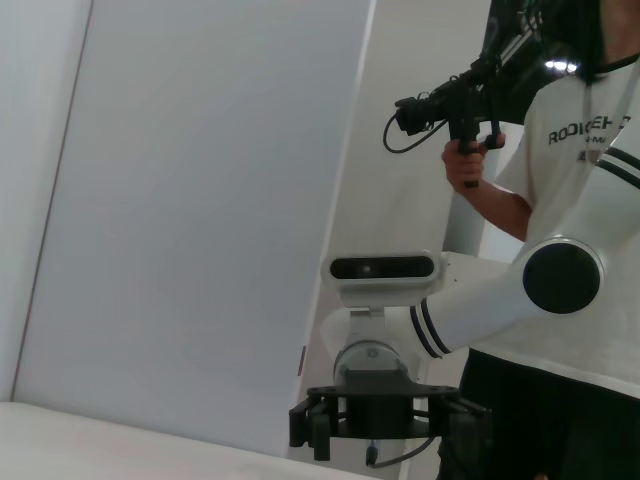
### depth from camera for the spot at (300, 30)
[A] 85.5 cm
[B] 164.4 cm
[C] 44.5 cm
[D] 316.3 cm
A

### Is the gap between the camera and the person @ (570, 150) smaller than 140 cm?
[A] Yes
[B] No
A

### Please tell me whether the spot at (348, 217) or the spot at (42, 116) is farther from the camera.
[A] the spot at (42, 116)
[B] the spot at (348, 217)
B

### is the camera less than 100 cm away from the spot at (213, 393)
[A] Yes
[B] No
A

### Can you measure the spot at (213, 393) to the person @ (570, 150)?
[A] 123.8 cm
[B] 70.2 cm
B

